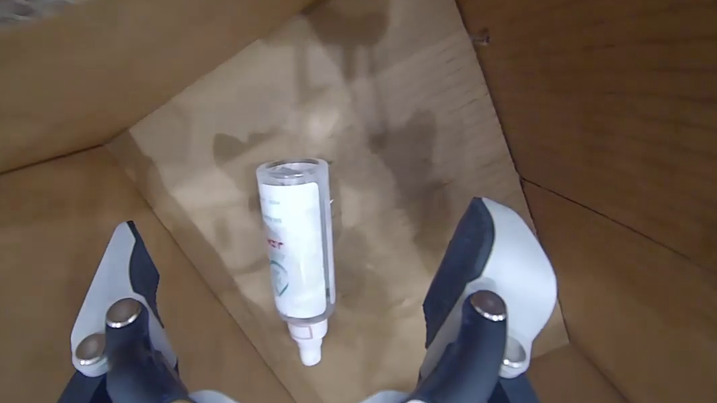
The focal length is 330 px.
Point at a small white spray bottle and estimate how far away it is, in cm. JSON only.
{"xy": [296, 251], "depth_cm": 18.0}
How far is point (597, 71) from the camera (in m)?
0.10
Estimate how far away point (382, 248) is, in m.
0.22
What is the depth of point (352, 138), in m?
0.20
